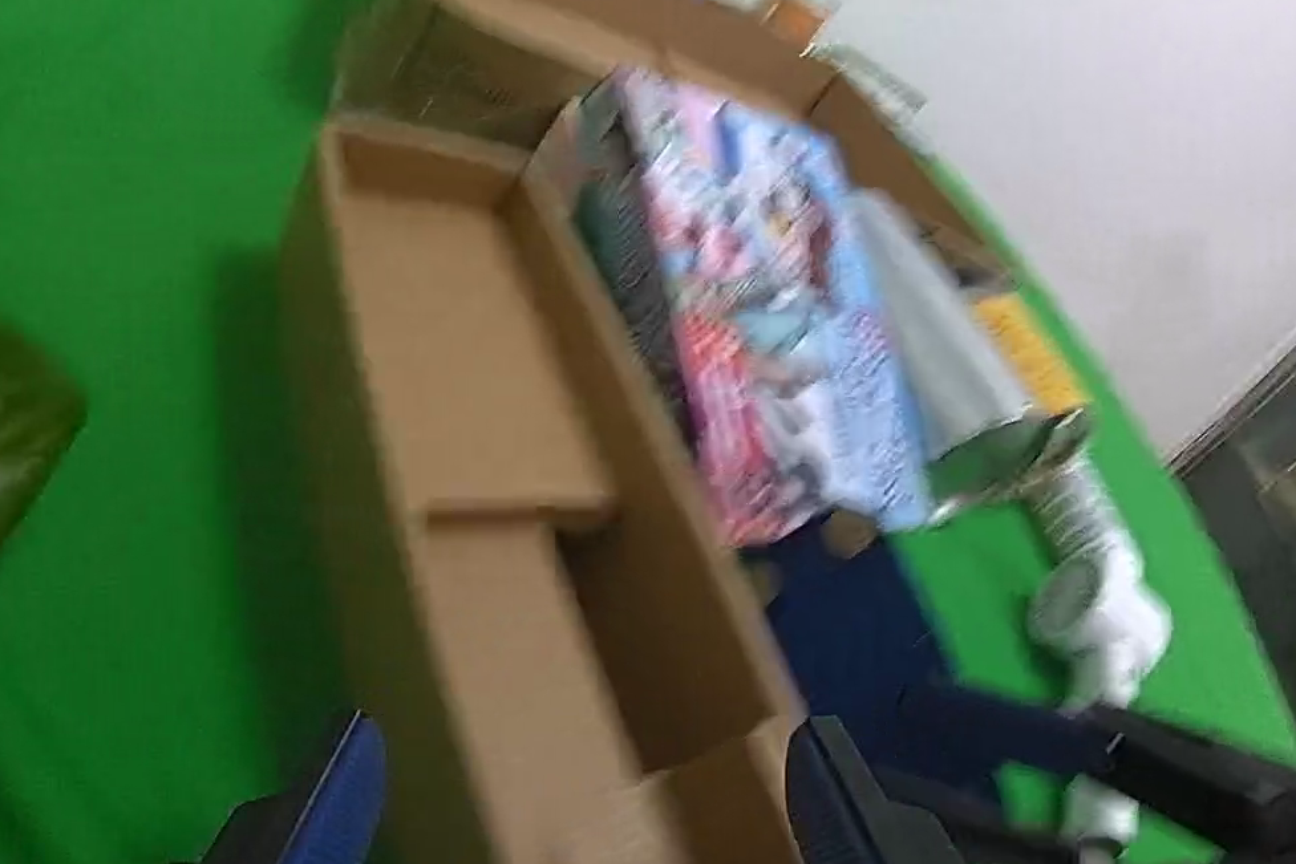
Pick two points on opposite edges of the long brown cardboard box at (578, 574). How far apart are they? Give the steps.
Actual size ≈ 9.0 cm
Edge pixels: (344, 648), (713, 533)
Size in the image = √((713 - 344)² + (648 - 533)²) = 387 px
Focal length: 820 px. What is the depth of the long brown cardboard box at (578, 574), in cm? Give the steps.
Depth = focal length · actual size / size in the image = 820 · 9.0 / 387 = 19.1 cm
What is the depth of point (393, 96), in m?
0.316
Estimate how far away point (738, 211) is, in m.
0.273
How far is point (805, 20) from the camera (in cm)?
95.1
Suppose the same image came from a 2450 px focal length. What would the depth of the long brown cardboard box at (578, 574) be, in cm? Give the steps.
Depth = focal length · actual size / size in the image = 2450 · 9.0 / 387 = 57.0 cm
